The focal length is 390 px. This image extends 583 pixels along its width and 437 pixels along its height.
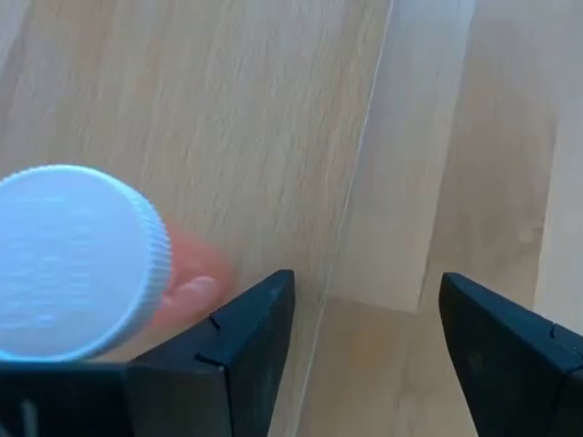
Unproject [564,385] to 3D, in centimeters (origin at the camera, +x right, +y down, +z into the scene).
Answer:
(4.0, 2.4, 5.3)

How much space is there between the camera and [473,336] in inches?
3.20

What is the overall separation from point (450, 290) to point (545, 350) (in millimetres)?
35

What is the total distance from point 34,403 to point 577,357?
0.07 metres

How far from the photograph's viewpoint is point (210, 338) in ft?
0.23

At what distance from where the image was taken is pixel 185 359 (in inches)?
2.42

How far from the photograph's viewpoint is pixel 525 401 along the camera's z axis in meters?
0.06

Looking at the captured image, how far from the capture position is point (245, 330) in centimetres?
7.1

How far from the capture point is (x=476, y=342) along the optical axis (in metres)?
0.08

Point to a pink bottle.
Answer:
(56,270)

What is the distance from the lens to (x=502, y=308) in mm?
74

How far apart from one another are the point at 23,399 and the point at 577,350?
7.3 cm

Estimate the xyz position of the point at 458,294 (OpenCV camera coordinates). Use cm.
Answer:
(3.9, 1.8, 8.7)

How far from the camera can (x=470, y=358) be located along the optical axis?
0.08 meters
